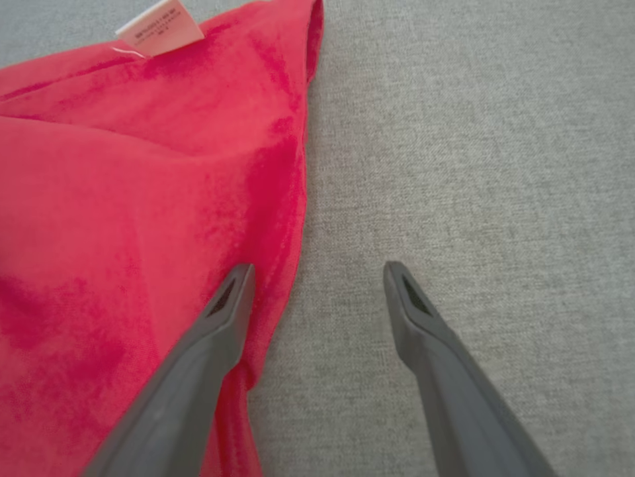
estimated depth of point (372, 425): 3.9 in
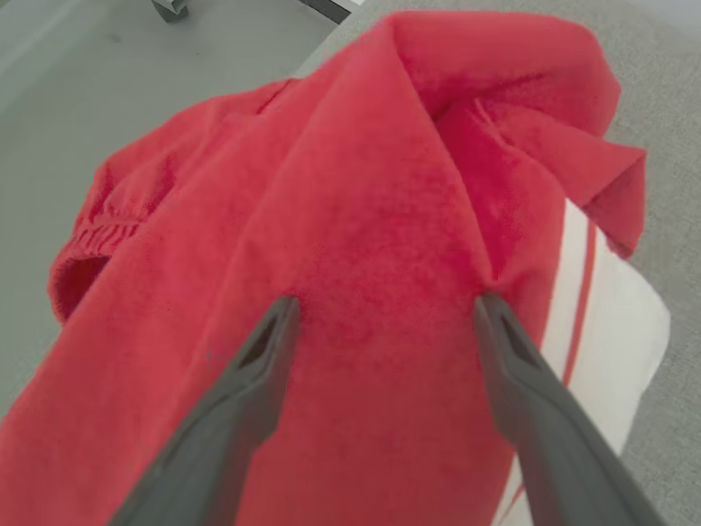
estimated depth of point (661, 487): 6.2 in
